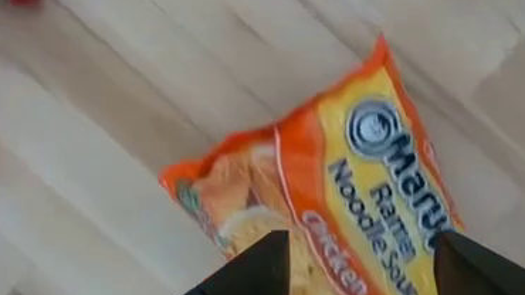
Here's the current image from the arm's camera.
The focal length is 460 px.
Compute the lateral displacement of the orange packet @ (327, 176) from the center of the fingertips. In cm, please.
left: 0.9 cm
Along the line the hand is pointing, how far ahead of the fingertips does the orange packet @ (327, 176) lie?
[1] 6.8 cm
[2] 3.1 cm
[1]
